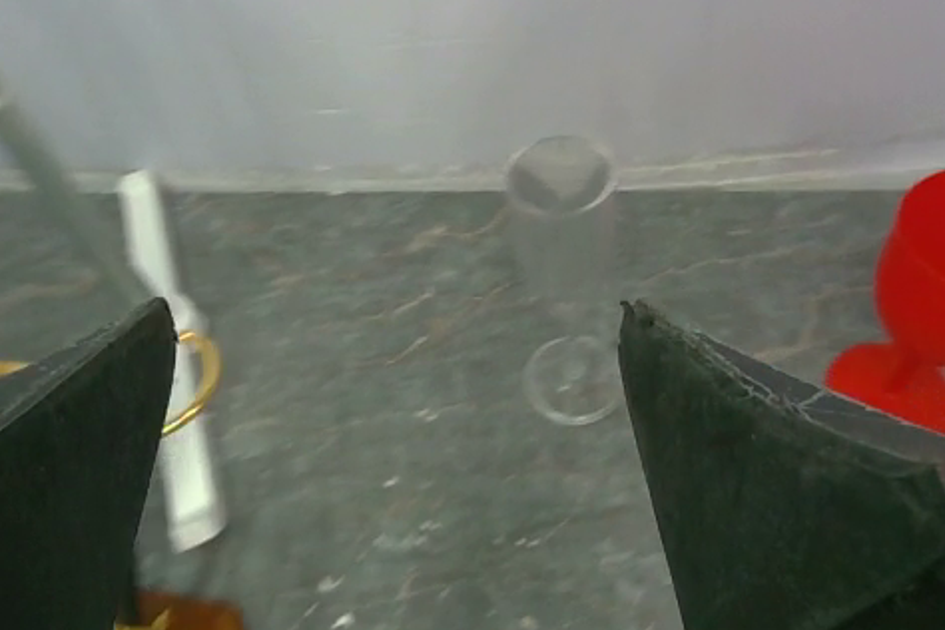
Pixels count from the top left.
the red goblet seen at <942, 294> distance from viewpoint:
36.0 cm
hand lateral shift for the red goblet seen at <942, 294>:
right: 25.4 cm
